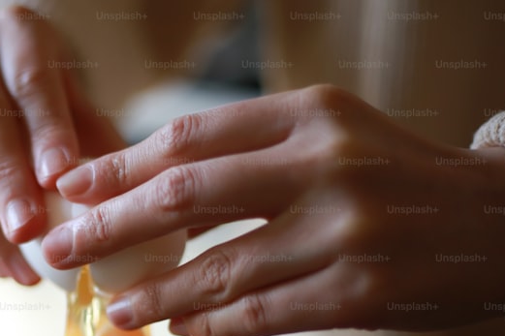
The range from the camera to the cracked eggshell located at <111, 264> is 52 cm.
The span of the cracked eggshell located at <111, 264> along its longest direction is 6 cm.
